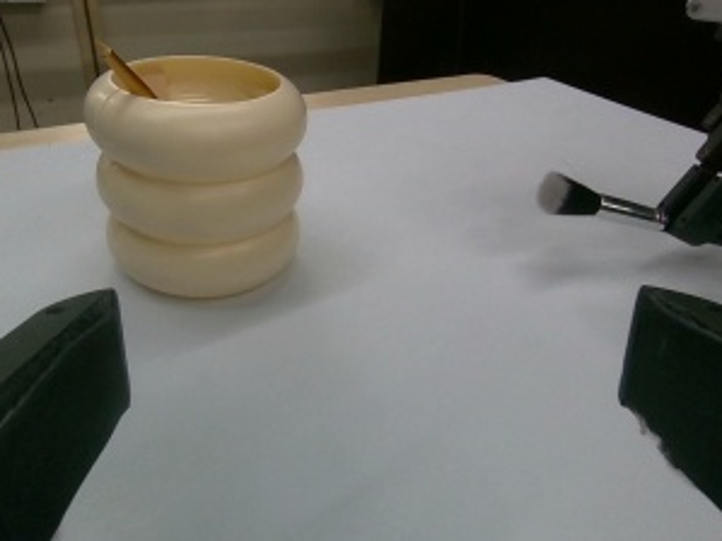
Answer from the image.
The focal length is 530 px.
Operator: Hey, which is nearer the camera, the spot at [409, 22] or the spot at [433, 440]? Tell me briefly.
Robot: That's the spot at [433, 440].
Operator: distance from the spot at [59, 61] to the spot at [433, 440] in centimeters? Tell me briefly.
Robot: I'd say 143.2 cm.
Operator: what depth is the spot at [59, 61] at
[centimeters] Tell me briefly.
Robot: I'd estimate 125.3 cm.
